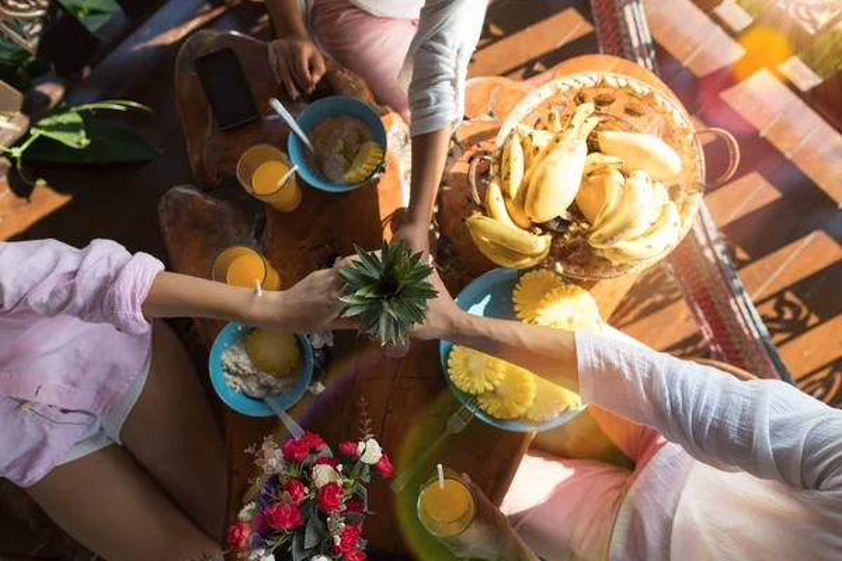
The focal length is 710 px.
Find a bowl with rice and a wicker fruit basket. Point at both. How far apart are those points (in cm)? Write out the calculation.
Bowl with rice: pixel (260, 368), depth ~ 106.2 cm
Wicker fruit basket: pixel (623, 118), depth ~ 117.5 cm
Difference across the image ~ 70.5 cm
Depth difference = 117.5 - 106.2 = 11.3 cm
Straight-line distance = sqrt(difference across the image**2 + depth difference**2) = sqrt(70.5**2 + 11.3**2) = 71.4 cm
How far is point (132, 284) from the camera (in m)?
0.98
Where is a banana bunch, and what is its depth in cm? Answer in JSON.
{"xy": [627, 215], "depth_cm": 97.8}
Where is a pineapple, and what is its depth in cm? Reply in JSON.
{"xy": [388, 292], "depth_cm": 88.7}
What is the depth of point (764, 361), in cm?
154.6
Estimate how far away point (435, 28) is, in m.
1.06
